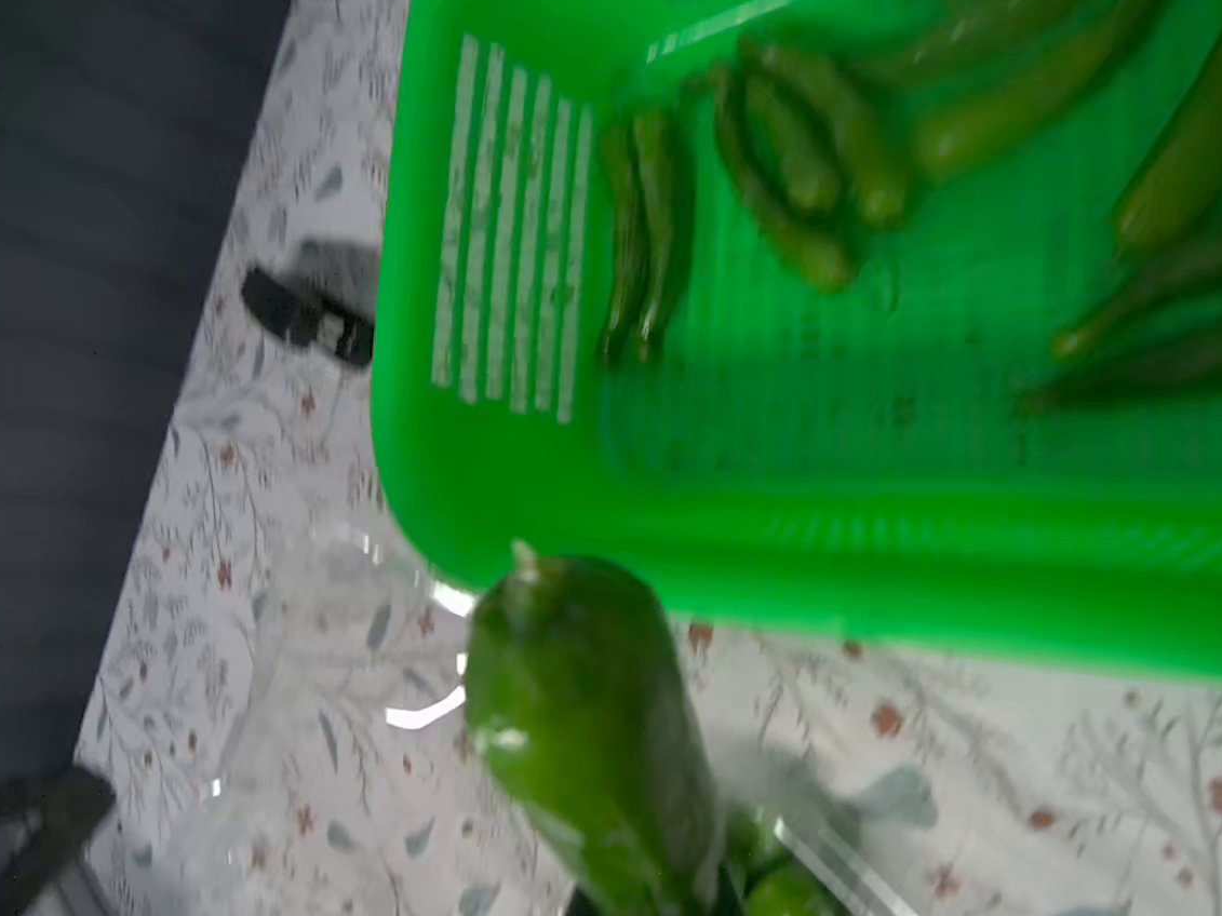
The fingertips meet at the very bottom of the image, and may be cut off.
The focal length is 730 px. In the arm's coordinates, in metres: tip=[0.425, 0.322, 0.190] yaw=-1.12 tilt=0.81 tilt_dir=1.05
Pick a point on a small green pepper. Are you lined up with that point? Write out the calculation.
Small green pepper: at (808, 246)
Going straight down, the gripper lands at: (937, 731)
Gap right in the image ≈ -0.030 m
Gap up in the image ≈ 0.160 m
Image right, in the arm's axes = (cos(yaw), sin(yaw)) = (cos(-1.12), sin(-1.12)) = (0.436, -0.900)
Image up, in the arm's axes = (-sin(yaw), cos(yaw)) = (0.900, 0.436)
Move = gap right · image right + gap up · image up = -0.030 · (0.436, -0.900) + 0.160 · (0.900, 0.436) = (0.131, 0.097) m
New position = tip + move = (0.425, 0.322) + (0.131, 0.097) = (0.556, 0.419) m
Distance to move = √(0.131² + 0.097²) = 0.163 m
Lined up (within 0.02 m)? 0.163 ≥ 0.02, so no
